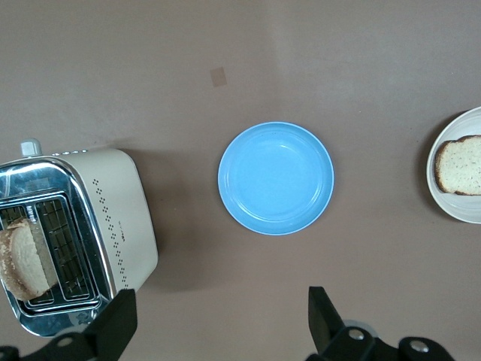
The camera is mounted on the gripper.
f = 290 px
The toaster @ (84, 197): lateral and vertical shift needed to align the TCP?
19.1 centimeters left; 2.7 centimeters up

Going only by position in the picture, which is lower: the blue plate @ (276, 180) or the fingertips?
the fingertips

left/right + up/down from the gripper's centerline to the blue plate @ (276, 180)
6.8 centimeters right; 3.7 centimeters up

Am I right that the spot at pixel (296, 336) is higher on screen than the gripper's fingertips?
no

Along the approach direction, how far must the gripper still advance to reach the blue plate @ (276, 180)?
35.6 centimeters

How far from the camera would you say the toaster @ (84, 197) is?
36.7 centimeters

